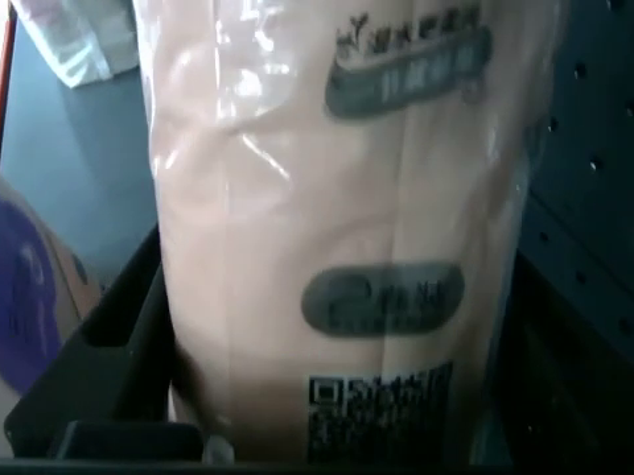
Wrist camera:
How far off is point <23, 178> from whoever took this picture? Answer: around 30.1 cm
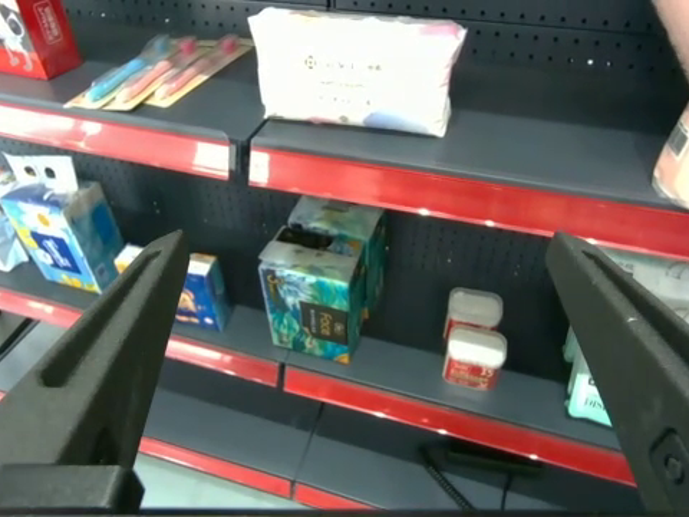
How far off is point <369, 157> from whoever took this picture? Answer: around 45.4 cm
